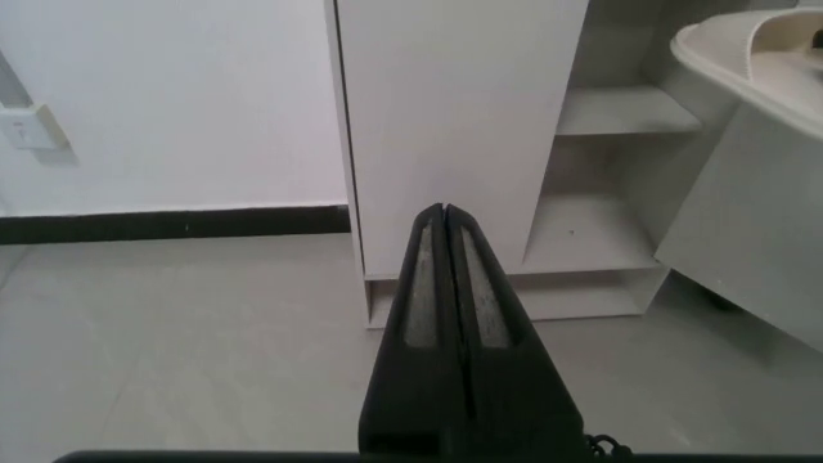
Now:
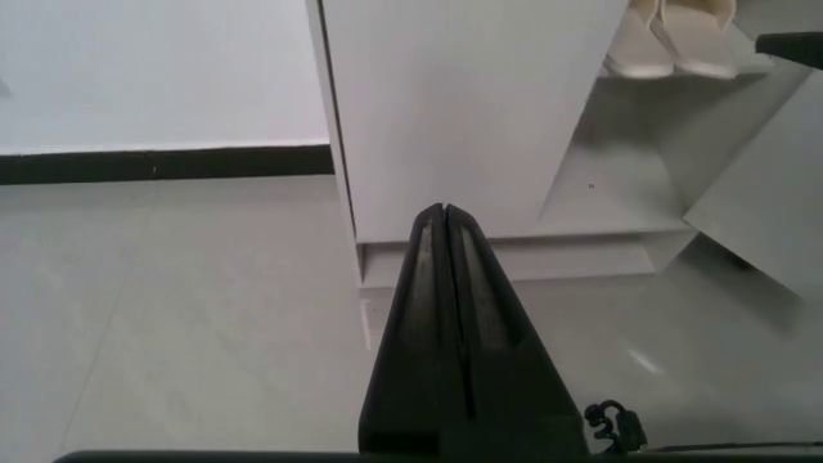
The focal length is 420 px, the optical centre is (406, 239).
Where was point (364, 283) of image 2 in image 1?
[371, 323]
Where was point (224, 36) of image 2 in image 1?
[260, 115]
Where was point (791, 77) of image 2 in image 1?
[713, 133]
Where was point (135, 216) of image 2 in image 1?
[168, 268]
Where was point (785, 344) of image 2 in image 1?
[767, 376]
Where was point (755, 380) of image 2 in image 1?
[742, 409]
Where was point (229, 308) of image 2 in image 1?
[248, 346]
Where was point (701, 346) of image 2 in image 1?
[688, 379]
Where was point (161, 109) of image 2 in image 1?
[201, 175]
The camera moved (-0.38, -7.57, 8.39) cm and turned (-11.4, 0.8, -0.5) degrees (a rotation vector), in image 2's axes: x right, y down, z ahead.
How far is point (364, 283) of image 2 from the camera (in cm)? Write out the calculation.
Match in image 1: (371, 323)
Lens distortion: small
With the camera's turn undone = (371, 323) rotated by (11.4, -0.8, 0.5) degrees = (365, 238)
Parallax in y = 238 - 283 = -45 px
Pixels from centre = 238 - 239 = -1 px
Depth = (focal length * move down - pixels from centre * move ahead) / parallax = (420 * (-7.57) - (-1) * 8.39) / (-45) = (-3179.4 - (-8.39)) / (-45) = -3171.01 / (-45) = 70.5 cm
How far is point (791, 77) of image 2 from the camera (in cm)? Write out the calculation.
Match in image 1: (713, 133)
Lens distortion: too large to triangulate
Depth by eye ~ 45.6 cm
